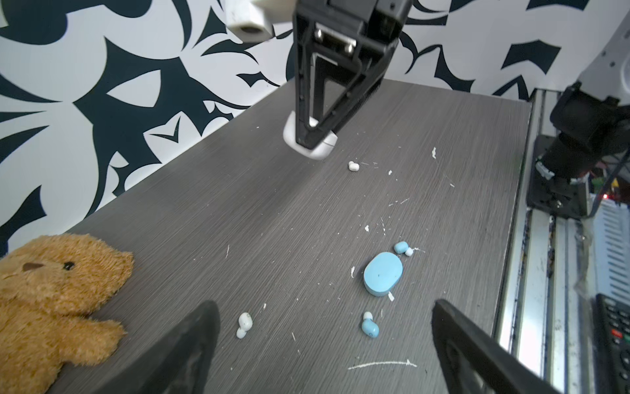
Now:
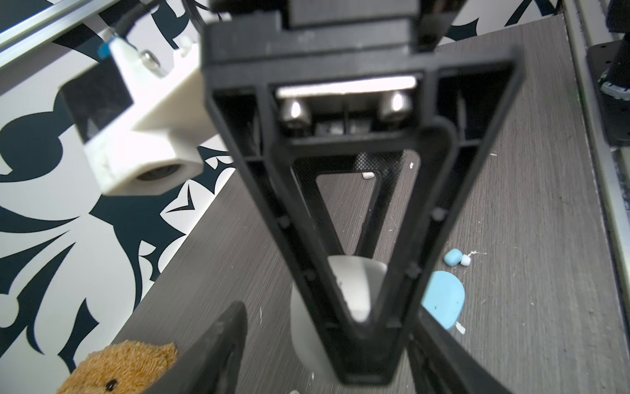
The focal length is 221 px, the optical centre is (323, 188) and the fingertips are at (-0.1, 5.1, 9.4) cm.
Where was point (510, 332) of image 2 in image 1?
[424, 306]
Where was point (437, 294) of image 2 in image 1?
[382, 266]
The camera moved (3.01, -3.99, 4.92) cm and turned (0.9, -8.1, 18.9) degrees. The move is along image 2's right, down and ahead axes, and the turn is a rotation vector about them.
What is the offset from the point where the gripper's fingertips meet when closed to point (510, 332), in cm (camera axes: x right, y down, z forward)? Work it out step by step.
Same point in image 1: (424, 306)
Lens distortion: small
Without the rotation = (424, 306) rotated by (-0.9, 8.1, -18.9) degrees = (503, 273)
Shift in y = 273 - 332 = -59 px
Pixels from centre = 273 - 188 = 85 px
Depth = (focal length * move down - pixels from centre * move ahead) / shift = (221 * (-3.99) - 85 * 4.92) / (-59) = (-881.79 - 418.2) / (-59) = -1299.99 / (-59) = 22.0 cm
Right of the camera: about 18.7 cm
Down from the camera: about 13.5 cm
Offset = (right, down, depth) - fingertips = (18.7, 13.5, 22.0) - (-0.1, 5.1, 9.4) = (18.8, 8.4, 12.6) cm
If I closed now, would that point be between the fingertips? no
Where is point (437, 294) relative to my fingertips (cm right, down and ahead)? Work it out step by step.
Same point in image 1: (382, 266)
Lens distortion: small
Without the rotation = (382, 266) rotated by (-0.9, 8.1, -18.9) degrees = (442, 244)
Shift in y = 244 - 294 = -50 px
Pixels from centre = 244 - 188 = 56 px
Depth = (focal length * move down - pixels from centre * move ahead) / shift = (221 * (-3.99) - 56 * 4.92) / (-50) = (-881.79 - 275.52) / (-50) = -1157.31 / (-50) = 23.1 cm
Right of the camera: about 11.9 cm
Down from the camera: about 10.5 cm
Offset = (right, down, depth) - fingertips = (11.9, 10.5, 23.1) - (-0.1, 5.1, 9.4) = (12.0, 5.4, 13.7) cm
If I closed now, would that point be between the fingertips? no
